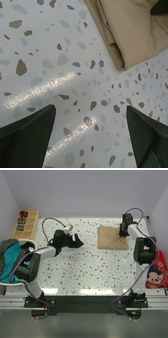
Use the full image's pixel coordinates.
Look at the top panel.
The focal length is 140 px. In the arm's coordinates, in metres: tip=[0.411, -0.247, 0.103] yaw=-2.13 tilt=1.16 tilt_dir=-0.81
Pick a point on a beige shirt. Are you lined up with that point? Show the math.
Beige shirt: at (134, 31)
Where the gripper would land if lowered straight down: (64, 112)
Error right in the image ≈ 0.155 m
Error up in the image ≈ 0.196 m
Image right, in the arm's axes = (cos(yaw), sin(yaw)) = (cos(-2.13), sin(-2.13)) = (-0.531, -0.848)
Image up, in the arm's axes = (-sin(yaw), cos(yaw)) = (0.848, -0.531)
Move = error right * image right + error up * image up = 0.155 * (-0.531, -0.848) + 0.196 * (0.848, -0.531) = (0.084, -0.236) m
Target = tip + move = (0.411, -0.247) + (0.084, -0.236) = (0.495, -0.483) m
Distance to move = sqrt(0.084^2 + (-0.236)^2) = 0.251 m
Lined up (within 0.02 m)? 0.251 >= 0.02, so no
